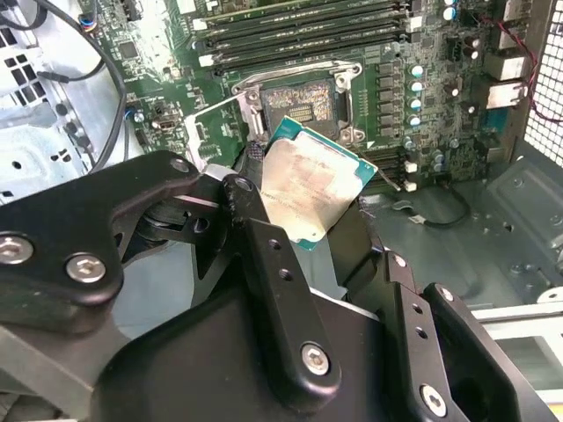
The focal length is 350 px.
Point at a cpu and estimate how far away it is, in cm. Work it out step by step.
Pixel: (308, 189)
Endpoints: (263, 162), (345, 209)
Span in the image = √((345 - 263)² + (209 - 162)²) = 95 px
Physical span ≈ 4.1 cm
Depth = focal length × physical span / span in the image = 350 × 4.1 / 95 = 15.1 cm
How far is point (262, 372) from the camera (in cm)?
6.3
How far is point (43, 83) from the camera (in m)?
0.28
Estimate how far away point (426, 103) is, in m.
0.28
